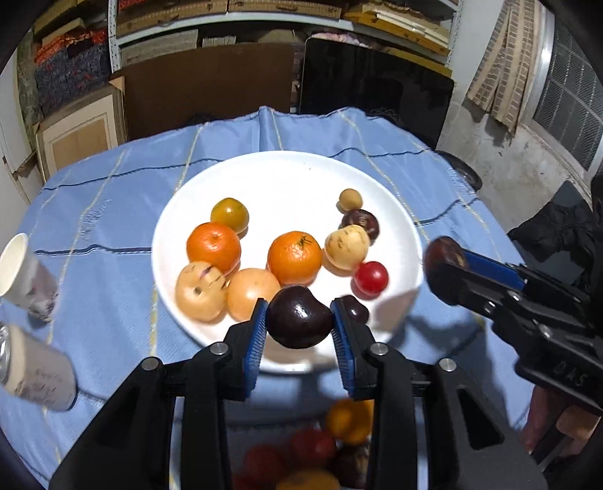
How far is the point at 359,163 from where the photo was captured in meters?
0.343

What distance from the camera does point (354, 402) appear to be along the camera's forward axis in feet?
0.408

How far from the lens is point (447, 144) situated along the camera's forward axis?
1272 millimetres

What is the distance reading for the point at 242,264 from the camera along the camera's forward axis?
0.689ft

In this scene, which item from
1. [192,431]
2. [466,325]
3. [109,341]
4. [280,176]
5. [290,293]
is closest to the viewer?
[192,431]

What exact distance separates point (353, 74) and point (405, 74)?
0.327 metres

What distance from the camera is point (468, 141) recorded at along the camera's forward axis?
1.099m

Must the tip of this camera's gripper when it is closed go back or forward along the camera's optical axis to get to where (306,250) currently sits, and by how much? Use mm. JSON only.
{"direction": "forward", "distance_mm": 51}

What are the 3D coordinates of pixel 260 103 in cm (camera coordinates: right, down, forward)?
(-18.5, -70.9, 96.8)

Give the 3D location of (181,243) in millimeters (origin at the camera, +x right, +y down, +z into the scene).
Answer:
(-110, -5, 201)

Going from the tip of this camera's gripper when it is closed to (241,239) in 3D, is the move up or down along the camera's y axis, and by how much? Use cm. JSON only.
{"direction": "up", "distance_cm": 4.4}

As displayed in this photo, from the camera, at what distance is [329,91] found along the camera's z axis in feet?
3.046

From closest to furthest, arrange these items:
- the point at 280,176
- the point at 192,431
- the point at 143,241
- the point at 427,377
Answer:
1. the point at 192,431
2. the point at 427,377
3. the point at 143,241
4. the point at 280,176

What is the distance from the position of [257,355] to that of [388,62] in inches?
52.09

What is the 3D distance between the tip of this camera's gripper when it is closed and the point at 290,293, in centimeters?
2.4

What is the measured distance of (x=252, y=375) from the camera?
7.5cm

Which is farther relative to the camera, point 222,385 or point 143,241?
point 143,241

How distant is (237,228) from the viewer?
0.209 m

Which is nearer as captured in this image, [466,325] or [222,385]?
[222,385]

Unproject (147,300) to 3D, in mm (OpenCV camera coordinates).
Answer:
(-140, 48, 179)

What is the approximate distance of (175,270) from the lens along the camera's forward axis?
177 mm

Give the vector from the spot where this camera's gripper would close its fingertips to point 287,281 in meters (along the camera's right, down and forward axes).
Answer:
(-0.008, -0.008, 0.053)

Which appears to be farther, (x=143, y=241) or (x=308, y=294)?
(x=143, y=241)

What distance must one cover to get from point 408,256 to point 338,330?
0.146 m

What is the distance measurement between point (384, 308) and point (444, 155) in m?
1.463

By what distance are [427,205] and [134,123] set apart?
1.223 meters

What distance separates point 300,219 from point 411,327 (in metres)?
0.161
